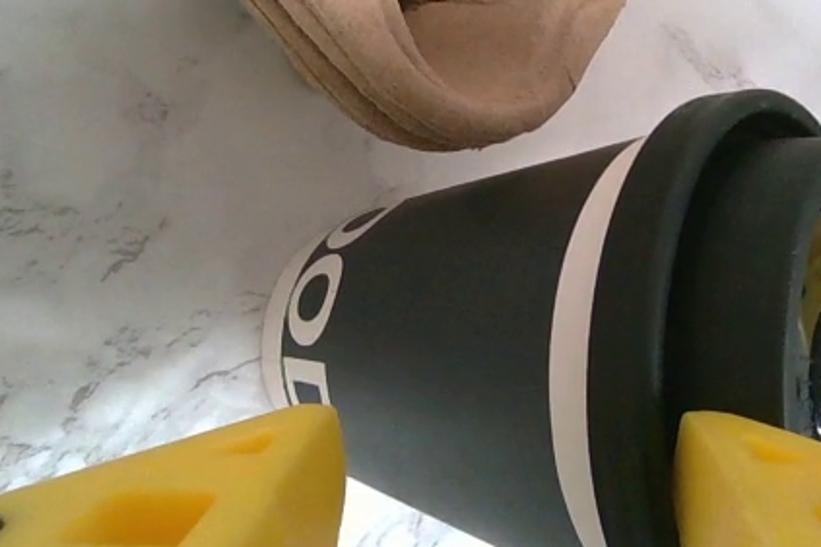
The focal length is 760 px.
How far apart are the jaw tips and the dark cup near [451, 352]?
about 3.5 centimetres

